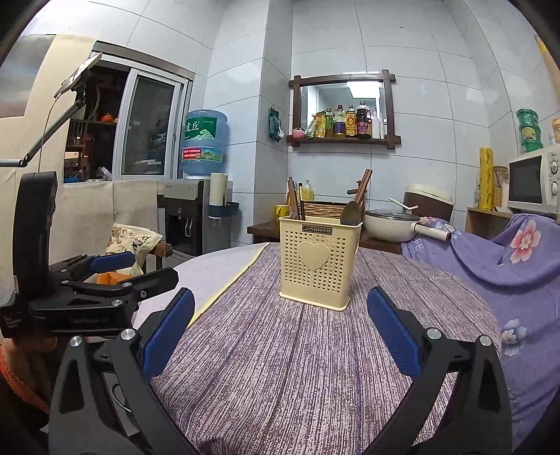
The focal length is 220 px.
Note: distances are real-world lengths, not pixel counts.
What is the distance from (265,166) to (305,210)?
0.42 m

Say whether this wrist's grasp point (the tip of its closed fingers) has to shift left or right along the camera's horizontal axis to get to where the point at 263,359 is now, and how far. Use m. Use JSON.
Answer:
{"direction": "left", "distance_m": 0.021}

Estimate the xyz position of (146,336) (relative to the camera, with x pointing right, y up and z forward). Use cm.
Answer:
(-5.2, -4.3, 6.4)

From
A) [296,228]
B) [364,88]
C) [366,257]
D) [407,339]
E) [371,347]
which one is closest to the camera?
[407,339]

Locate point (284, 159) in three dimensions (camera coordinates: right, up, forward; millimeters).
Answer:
(34, 465, 1474)

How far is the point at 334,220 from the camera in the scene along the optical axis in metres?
0.40

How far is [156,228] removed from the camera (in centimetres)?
116.3

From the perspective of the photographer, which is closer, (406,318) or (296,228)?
(406,318)

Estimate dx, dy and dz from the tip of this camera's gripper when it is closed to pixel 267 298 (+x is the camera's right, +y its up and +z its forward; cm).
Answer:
(-2.5, -10.3, 27.0)

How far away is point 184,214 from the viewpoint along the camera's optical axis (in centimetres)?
109.7

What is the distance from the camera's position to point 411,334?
0.216 ft

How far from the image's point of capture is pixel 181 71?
1.08 m

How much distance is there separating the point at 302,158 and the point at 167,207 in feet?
3.15

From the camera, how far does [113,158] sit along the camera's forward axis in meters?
0.87

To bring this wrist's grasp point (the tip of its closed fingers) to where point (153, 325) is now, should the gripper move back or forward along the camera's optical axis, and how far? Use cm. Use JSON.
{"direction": "back", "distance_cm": 5.8}

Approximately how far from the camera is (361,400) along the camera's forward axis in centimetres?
15.7

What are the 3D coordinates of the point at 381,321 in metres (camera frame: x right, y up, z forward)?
(0.050, -0.047, 0.090)

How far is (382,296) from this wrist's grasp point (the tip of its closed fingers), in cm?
6.1

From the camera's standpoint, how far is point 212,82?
1264 mm

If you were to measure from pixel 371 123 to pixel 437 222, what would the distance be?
0.73 m

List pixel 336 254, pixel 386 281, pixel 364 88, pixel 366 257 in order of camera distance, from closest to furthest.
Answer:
pixel 336 254, pixel 386 281, pixel 366 257, pixel 364 88

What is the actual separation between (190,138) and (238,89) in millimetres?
461

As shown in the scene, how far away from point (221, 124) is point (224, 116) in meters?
0.06

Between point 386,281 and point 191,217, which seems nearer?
point 386,281

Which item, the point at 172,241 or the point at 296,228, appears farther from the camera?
the point at 172,241

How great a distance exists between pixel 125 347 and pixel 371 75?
1635 millimetres

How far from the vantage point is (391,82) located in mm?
1079
